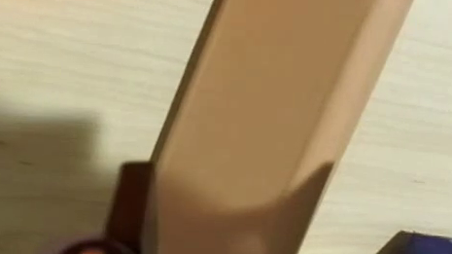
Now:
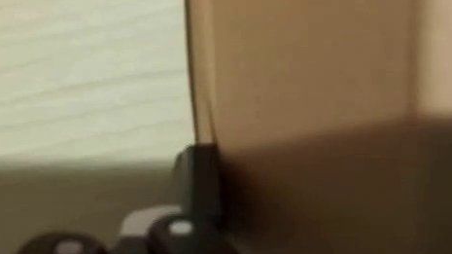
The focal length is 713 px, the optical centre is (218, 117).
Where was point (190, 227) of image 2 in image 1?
on the gripper
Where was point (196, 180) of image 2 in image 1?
on the gripper
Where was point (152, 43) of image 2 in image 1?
[186, 44]
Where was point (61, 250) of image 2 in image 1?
on the gripper
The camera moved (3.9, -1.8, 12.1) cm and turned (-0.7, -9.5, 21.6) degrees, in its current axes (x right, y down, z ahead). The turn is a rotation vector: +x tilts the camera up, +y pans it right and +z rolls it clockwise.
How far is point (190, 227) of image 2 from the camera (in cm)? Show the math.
Same point in image 1: it moves with the camera, so can't triangulate
Depth ≈ 12.3 cm
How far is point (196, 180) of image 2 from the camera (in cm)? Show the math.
Same point in image 1: it moves with the camera, so can't triangulate
Depth ≈ 14.4 cm
